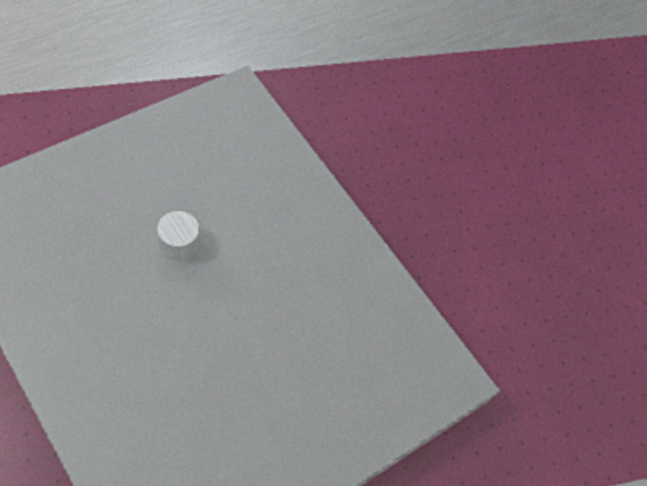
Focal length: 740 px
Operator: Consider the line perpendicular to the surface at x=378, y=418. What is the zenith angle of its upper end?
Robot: 0°
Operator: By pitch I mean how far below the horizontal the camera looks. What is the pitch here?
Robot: 58°
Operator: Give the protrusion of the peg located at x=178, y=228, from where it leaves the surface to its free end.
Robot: 13 mm
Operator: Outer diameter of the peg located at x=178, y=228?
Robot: 17 mm
